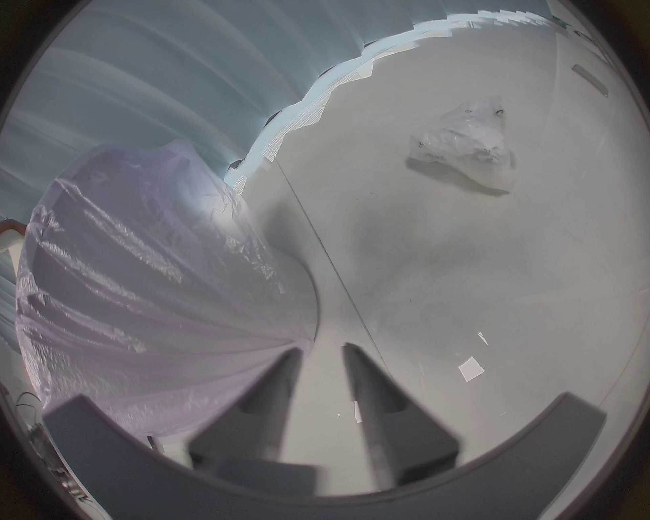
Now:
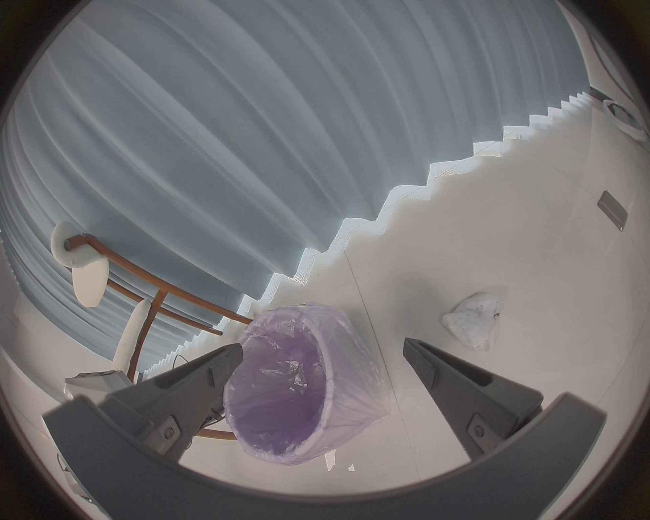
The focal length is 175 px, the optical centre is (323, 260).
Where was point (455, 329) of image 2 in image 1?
[437, 140]
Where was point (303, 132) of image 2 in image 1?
out of view
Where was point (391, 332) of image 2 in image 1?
[332, 205]
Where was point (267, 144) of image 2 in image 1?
out of view
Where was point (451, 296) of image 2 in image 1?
[415, 127]
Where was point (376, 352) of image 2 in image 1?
[313, 245]
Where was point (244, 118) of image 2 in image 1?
out of view
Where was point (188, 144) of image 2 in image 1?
out of view
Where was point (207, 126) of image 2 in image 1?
out of view
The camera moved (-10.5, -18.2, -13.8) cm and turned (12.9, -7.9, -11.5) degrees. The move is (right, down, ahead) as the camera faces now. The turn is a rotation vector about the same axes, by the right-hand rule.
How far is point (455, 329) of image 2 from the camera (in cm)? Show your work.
In image 1: (437, 140)
Lens distortion: too large to triangulate
Estimated depth ≈ 26.0 cm
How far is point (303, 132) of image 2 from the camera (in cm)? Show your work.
In image 1: out of view, so can't triangulate
Estimated depth ≈ 37.5 cm
